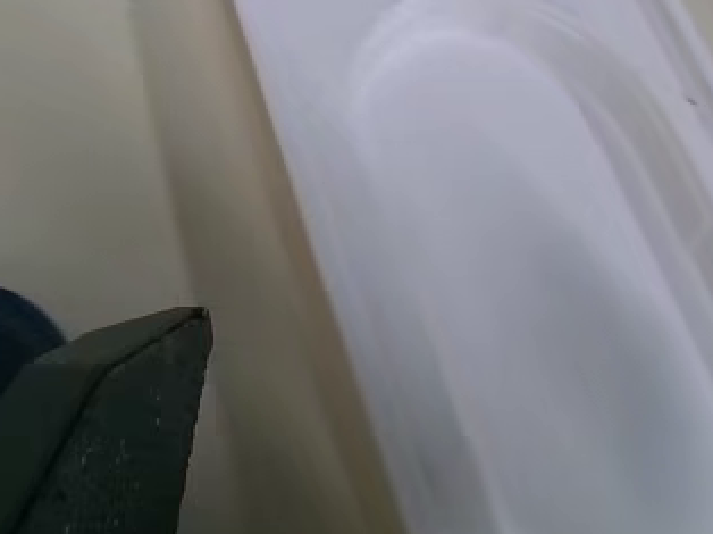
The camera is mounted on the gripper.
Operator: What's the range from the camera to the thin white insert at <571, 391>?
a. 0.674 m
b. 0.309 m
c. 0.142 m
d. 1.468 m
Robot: c
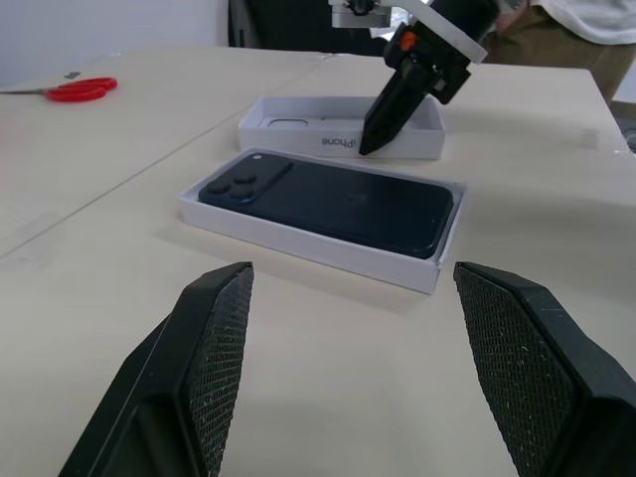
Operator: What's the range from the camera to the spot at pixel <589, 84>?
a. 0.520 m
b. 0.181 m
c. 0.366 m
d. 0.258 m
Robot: a
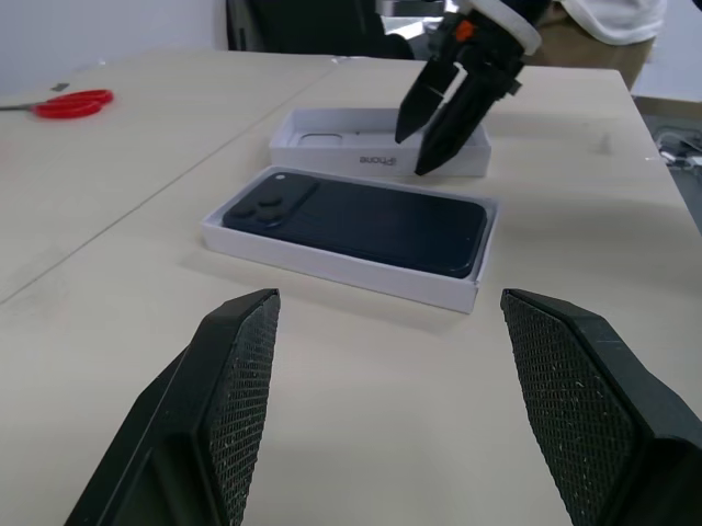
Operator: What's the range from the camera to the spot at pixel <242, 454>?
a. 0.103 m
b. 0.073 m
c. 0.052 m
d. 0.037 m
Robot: b
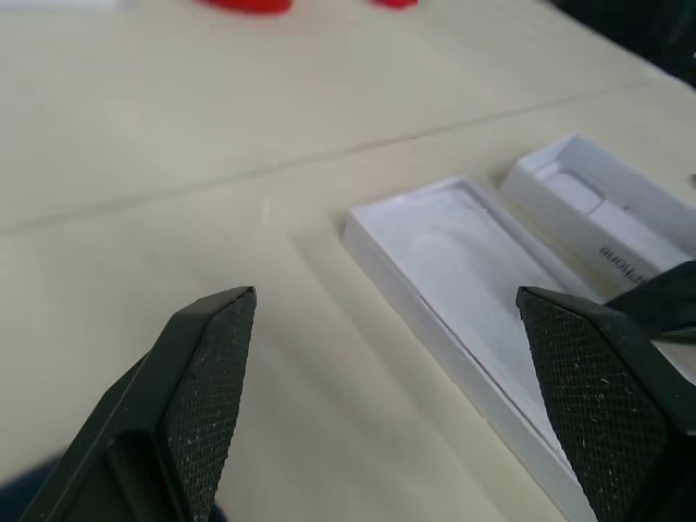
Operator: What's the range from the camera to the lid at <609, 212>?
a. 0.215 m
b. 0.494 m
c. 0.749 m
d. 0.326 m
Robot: d
